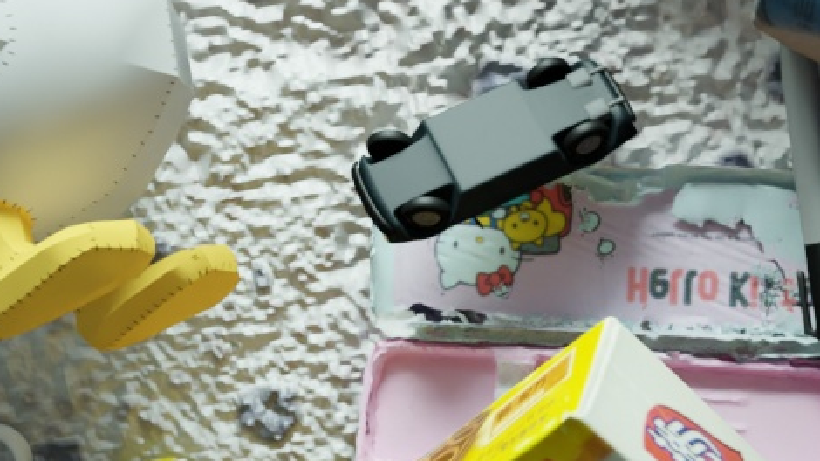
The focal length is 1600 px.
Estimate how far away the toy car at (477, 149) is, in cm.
63.0
